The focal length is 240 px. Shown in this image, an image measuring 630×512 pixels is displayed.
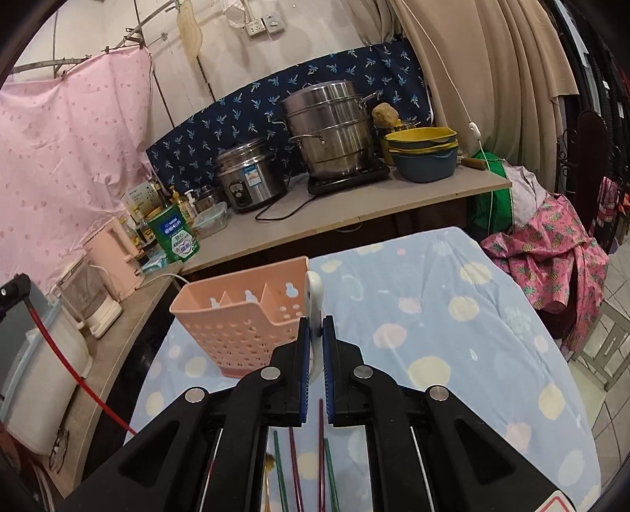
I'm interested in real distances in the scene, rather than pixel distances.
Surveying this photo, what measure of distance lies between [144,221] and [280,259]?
699 mm

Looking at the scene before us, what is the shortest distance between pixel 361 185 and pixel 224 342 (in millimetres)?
673

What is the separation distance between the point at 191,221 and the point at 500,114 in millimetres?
1531

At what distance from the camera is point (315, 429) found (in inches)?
9.53

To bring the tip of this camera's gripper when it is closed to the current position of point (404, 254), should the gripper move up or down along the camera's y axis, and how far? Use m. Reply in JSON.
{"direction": "up", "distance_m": 0.057}

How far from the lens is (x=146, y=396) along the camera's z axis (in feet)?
1.087

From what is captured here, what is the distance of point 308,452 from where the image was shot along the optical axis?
0.718ft

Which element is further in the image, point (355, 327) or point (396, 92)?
point (396, 92)

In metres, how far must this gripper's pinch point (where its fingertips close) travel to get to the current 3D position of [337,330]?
0.244

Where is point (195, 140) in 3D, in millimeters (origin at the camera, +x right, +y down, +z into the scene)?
(-610, -623, 1002)

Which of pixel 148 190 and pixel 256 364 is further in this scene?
pixel 148 190

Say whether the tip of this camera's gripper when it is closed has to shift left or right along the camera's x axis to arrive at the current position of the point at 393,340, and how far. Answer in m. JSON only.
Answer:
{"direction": "right", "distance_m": 0.105}

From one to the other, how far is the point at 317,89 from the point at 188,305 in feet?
2.230

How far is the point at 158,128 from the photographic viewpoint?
1.014m

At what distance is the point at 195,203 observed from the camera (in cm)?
104.8

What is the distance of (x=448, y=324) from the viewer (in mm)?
303

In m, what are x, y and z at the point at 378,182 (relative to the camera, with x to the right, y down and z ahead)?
(0.207, -0.277, 0.772)

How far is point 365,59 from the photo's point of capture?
2.570ft

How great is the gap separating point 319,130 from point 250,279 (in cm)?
57.6

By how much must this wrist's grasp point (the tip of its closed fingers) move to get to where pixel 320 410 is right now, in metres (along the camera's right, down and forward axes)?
(0.004, 0.141, 0.132)

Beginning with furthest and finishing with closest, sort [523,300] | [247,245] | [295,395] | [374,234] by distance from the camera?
1. [374,234]
2. [247,245]
3. [523,300]
4. [295,395]

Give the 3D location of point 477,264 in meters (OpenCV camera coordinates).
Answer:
(0.290, -0.002, 0.371)

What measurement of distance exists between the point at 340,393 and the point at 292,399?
15mm

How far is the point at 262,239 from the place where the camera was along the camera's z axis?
2.229 ft

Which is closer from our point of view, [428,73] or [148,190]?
[428,73]

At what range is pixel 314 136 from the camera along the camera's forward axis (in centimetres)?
68.3

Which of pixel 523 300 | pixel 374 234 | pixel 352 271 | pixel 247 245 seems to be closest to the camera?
pixel 523 300
